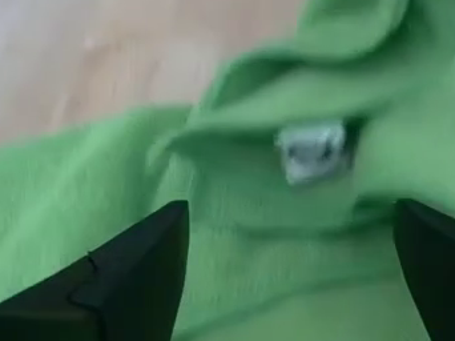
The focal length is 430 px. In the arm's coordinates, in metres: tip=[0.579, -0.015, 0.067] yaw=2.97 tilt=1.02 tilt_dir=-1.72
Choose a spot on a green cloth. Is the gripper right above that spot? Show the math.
Green cloth: pixel (300, 315)
Going straight down, the gripper lands at: (291, 283)
Gap right in the image ≈ 0.002 m
Gap up in the image ≈ -0.011 m
Image right, in the arm's axes = (cos(yaw), sin(yaw)) = (cos(2.97), sin(2.97)) = (-0.985, 0.171)
Image up, in the arm's axes = (-sin(yaw), cos(yaw)) = (-0.171, -0.985)
Move = gap right × image right + gap up × image up = 0.002 × (-0.985, 0.171) + (-0.011) × (-0.171, -0.985) = (0.000, 0.011) m
New position = tip + move = (0.579, -0.015) + (0.000, 0.011) = (0.579, -0.004) m
Length of the move = √(0.000² + 0.011²) = 0.011 m
Lined up (within 0.02 m)? 0.011 < 0.02, so yes
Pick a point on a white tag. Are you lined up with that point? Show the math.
White tag: pixel (311, 143)
Going straight down, the gripper lands at: (291, 283)
Gap right in the image ≈ 0.007 m
Gap up in the image ≈ 0.034 m
Image right, in the arm's axes = (cos(yaw), sin(yaw)) = (cos(2.97), sin(2.97)) = (-0.985, 0.171)
Image up, in the arm's axes = (-sin(yaw), cos(yaw)) = (-0.171, -0.985)
Move = gap right × image right + gap up × image up = 0.007 × (-0.985, 0.171) + 0.034 × (-0.171, -0.985) = (-0.013, -0.032) m
New position = tip + move = (0.579, -0.015) + (-0.013, -0.032) = (0.566, -0.047) m
Length of the move = √((-0.013)² + (-0.032)²) = 0.035 m
Lined up (within 0.02 m)? 0.035 ≥ 0.02, so no
